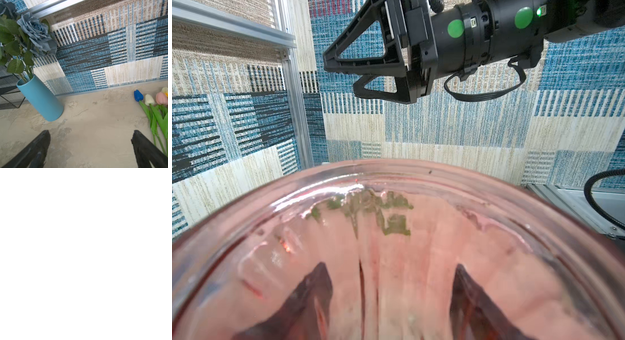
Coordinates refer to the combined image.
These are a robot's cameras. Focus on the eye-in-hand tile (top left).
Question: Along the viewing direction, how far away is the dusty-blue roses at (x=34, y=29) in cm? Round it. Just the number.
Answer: 25

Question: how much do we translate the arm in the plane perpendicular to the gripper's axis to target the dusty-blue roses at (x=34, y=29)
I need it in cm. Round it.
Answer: left by 15 / up by 9

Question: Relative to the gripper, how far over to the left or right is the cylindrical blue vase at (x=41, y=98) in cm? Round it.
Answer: left by 19

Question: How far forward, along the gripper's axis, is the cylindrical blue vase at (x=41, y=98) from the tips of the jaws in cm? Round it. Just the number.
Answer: 25

